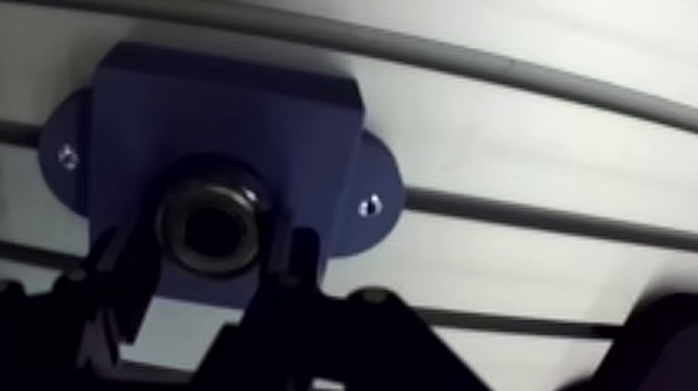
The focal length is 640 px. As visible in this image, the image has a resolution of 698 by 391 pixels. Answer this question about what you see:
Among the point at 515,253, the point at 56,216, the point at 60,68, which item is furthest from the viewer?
the point at 515,253

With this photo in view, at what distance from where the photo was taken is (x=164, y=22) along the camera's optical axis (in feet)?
0.585

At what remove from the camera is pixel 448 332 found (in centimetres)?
24.7

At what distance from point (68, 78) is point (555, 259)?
18.5cm

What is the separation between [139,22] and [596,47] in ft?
0.473

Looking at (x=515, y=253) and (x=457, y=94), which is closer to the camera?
(x=457, y=94)

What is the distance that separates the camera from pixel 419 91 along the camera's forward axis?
0.640ft

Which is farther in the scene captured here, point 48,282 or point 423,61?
point 48,282

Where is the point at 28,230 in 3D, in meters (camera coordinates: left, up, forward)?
(0.116, -0.013, 0.209)

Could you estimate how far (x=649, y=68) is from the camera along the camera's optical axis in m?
0.196

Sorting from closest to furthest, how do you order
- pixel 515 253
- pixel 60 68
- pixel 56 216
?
pixel 60 68, pixel 56 216, pixel 515 253

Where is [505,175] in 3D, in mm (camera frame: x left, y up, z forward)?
(-54, 7, 212)

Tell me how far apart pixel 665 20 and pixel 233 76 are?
0.142 m

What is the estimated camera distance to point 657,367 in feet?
0.869

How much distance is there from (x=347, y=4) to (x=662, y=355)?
192mm

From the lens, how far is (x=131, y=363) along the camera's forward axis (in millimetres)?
247

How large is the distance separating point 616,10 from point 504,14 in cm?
3.9

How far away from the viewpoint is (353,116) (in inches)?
6.79

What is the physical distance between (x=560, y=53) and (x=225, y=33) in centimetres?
10.5

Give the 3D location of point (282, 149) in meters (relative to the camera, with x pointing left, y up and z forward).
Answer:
(0.018, 0.013, 0.175)

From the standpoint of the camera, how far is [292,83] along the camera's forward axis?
0.178 m

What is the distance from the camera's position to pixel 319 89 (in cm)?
17.7
